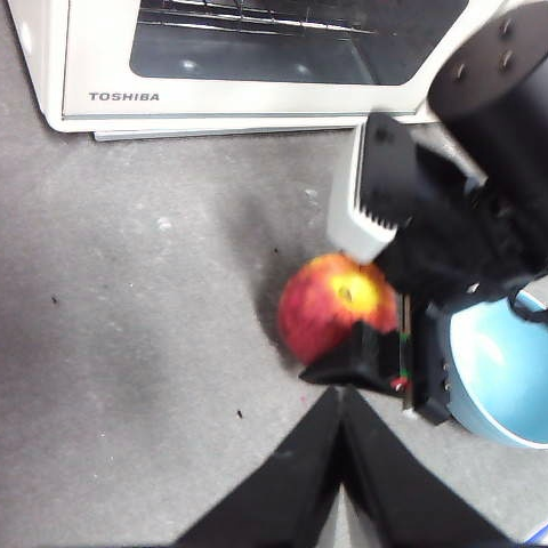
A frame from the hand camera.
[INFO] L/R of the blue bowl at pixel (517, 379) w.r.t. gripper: Right
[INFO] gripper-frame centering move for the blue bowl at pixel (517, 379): Right: 140 mm; down: 154 mm
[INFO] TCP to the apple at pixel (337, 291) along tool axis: 182 mm
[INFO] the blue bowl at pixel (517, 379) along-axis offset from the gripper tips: 256 mm
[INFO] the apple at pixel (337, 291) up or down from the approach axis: Down
